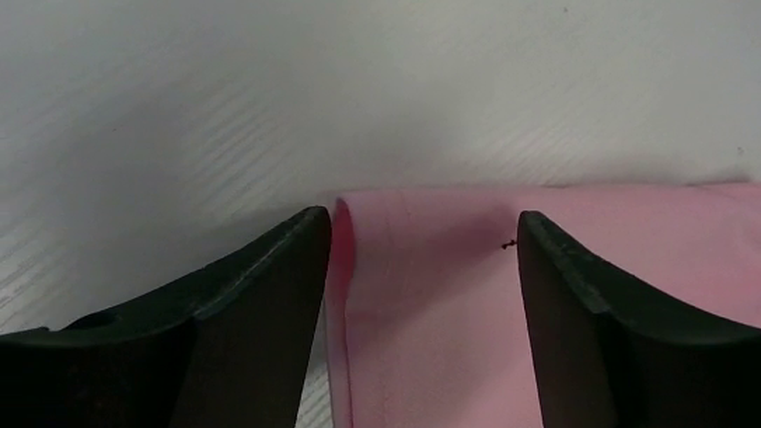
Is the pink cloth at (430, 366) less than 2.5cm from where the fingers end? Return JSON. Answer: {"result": false}
